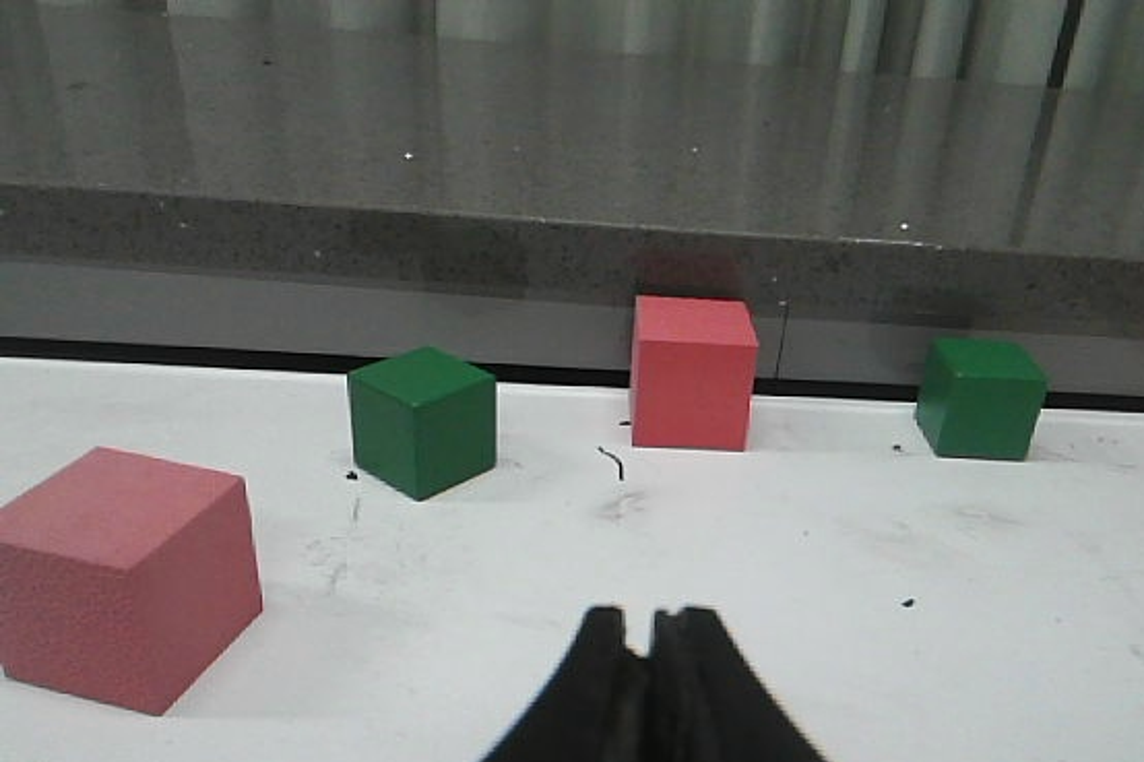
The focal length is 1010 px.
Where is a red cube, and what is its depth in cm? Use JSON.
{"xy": [694, 345], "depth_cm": 49.3}
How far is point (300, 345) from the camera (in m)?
0.57
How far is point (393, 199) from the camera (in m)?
0.54
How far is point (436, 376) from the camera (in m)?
0.46
